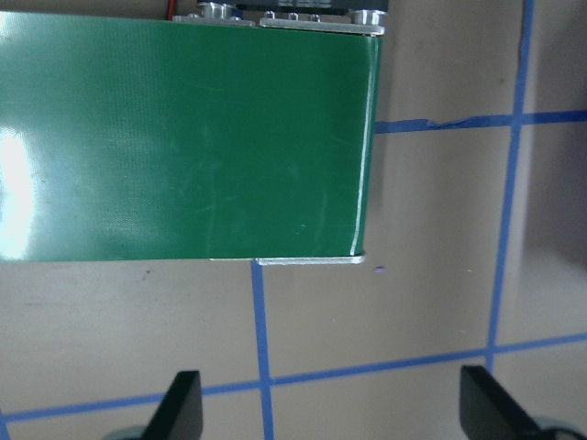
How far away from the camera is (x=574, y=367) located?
489 mm

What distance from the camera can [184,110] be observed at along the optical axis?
0.268m

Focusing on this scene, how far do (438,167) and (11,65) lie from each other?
329 mm

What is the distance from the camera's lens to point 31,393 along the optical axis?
0.388 meters

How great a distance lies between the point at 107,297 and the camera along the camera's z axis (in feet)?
1.220

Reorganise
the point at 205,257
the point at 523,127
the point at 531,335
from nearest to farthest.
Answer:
1. the point at 205,257
2. the point at 523,127
3. the point at 531,335

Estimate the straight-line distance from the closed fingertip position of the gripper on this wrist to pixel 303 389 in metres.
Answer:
0.300

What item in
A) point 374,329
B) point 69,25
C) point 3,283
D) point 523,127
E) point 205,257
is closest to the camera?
point 69,25

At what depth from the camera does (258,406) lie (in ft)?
1.422

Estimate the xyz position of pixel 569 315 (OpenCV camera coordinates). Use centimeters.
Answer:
(29.7, 10.9, 46.4)

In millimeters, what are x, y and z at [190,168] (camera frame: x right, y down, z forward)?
(-72, -32, 279)

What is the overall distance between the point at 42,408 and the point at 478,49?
1.667 feet

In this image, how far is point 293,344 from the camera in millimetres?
418

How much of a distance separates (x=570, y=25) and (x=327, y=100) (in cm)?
25.0

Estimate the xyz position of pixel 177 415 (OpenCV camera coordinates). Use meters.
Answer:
(-0.034, 0.055, 0.117)

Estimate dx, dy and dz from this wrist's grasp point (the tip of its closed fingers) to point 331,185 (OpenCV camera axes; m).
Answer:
(0.012, -0.082, 0.138)

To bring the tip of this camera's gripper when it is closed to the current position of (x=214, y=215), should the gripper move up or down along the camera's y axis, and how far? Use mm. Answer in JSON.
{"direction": "up", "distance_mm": 61}

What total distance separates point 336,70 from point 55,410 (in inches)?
15.58

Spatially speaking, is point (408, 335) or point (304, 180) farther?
point (408, 335)

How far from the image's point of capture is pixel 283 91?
0.274 meters

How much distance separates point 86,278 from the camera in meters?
0.364

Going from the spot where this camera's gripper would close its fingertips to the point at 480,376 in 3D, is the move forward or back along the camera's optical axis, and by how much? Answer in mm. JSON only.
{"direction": "back", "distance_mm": 25}

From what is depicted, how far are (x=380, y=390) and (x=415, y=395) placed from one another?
4.3 cm

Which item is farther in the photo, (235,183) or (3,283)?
(3,283)

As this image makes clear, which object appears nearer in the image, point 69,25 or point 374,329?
point 69,25

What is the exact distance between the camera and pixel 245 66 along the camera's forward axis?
0.266 metres

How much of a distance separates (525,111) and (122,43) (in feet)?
1.101
